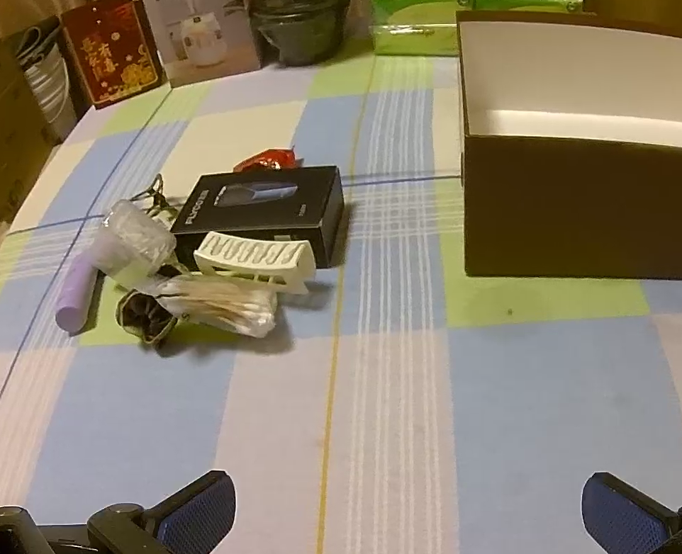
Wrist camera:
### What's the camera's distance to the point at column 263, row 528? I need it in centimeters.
27.2 cm

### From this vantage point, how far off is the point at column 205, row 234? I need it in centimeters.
39.8 cm

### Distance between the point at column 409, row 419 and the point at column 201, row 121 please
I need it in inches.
18.2 in

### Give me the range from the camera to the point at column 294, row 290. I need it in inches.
14.4 in

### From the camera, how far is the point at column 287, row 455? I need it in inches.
11.9 in

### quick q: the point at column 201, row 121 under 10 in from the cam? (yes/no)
no

